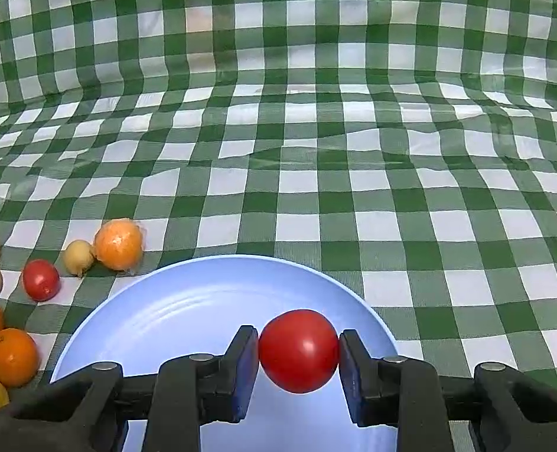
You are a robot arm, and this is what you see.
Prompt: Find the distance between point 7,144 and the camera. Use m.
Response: Approximately 0.478 m.

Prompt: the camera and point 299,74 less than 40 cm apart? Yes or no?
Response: No.

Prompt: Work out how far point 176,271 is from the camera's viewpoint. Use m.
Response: Approximately 0.284 m.

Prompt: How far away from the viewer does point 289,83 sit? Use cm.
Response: Approximately 51.9 cm.

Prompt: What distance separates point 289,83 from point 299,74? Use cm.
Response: Approximately 2.1 cm.

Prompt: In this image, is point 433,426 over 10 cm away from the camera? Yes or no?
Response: No.

